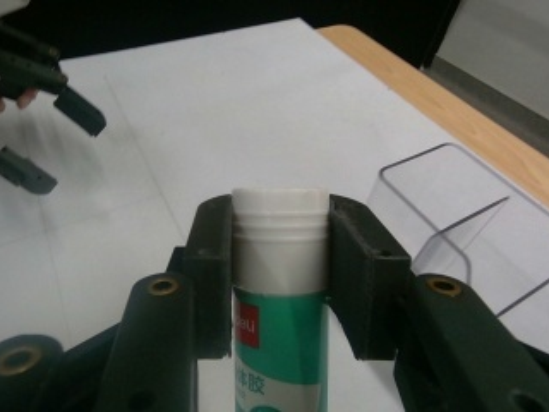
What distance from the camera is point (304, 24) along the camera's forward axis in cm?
54.0

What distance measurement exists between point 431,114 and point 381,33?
3.459 feet

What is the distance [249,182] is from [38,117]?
0.727ft

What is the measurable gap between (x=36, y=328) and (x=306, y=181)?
0.768 feet

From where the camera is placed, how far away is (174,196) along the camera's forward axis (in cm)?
30.7

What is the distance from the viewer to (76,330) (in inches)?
8.89

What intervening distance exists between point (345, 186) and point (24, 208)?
0.27 metres

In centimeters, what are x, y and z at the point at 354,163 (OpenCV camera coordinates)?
(7.5, -4.0, 36.1)

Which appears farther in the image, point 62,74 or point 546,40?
point 546,40

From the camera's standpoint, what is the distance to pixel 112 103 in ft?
1.24

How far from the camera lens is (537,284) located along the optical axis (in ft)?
0.97

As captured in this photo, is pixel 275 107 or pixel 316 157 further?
pixel 275 107

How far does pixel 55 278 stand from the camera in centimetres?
24.6

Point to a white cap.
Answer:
[278, 284]

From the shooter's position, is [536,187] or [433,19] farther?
[433,19]

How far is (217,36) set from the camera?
0.49m

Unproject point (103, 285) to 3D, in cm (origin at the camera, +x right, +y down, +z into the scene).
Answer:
(-11.7, 5.5, 24.7)

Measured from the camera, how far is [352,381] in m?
0.23
